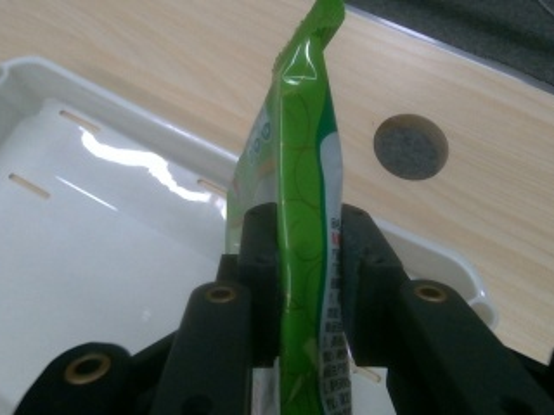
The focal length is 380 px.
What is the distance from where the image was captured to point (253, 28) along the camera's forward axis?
28.4 cm

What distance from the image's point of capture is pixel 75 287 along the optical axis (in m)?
0.223

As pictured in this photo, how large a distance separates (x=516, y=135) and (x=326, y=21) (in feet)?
0.738

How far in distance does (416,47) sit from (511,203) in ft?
0.425

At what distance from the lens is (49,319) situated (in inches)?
8.56

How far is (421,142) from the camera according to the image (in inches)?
10.32

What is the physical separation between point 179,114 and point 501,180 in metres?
0.219

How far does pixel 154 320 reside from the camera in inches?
8.56

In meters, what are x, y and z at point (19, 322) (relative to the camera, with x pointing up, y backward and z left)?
(-0.068, -0.217, 0.153)

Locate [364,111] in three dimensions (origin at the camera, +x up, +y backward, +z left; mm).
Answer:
(67, -262, -60)

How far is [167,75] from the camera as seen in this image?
0.272 metres

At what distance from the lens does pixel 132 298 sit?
0.221 metres

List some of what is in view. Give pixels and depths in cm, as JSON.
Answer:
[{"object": "packet", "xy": [303, 163], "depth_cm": 8.5}, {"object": "tray", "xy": [6, 95], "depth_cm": 23.7}]

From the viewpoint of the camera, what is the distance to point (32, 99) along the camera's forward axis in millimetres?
253

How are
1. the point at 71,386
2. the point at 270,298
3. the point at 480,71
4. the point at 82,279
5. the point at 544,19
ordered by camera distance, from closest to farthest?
the point at 71,386, the point at 270,298, the point at 82,279, the point at 480,71, the point at 544,19

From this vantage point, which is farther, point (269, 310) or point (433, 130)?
point (433, 130)

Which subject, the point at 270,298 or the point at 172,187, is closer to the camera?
the point at 270,298

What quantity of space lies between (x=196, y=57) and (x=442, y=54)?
18.0 cm
